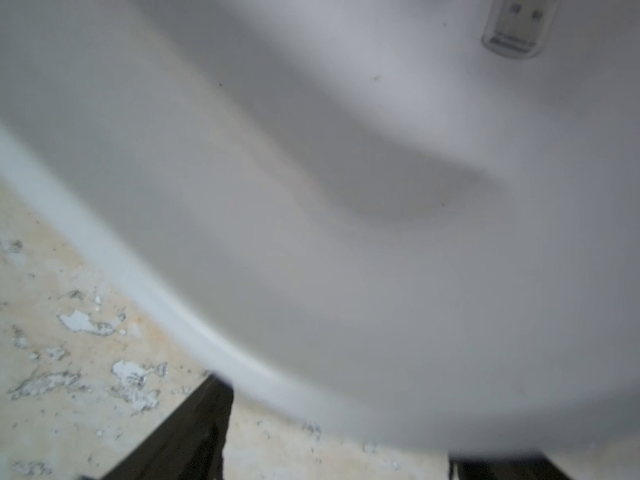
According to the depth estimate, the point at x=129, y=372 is 11.4 cm from the camera.
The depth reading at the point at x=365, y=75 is 8.3 cm.
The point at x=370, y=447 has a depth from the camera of 10.7 cm.
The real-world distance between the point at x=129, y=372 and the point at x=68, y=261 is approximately 4.9 cm.
